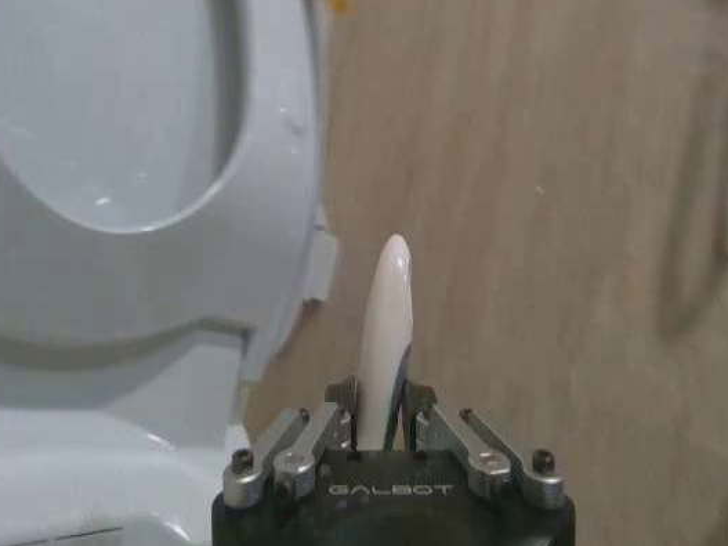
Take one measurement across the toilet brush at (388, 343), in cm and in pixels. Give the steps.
Actual size: about 2.1 cm
Edges: (362, 340), (410, 346)
Apparent size = sqrt((410 - 362)^2 + (346 - 340)^2) = 48 px
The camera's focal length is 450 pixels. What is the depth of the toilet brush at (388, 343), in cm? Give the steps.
Depth = focal length * actual size / apparent size = 450 * 2.1 / 48 = 19.7 cm
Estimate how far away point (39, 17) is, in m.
0.322
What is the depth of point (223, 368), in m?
0.413
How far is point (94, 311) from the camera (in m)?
0.315
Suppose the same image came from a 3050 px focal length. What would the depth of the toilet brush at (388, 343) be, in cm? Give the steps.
Depth = focal length * actual size / apparent size = 3050 * 2.1 / 48 = 133.4 cm
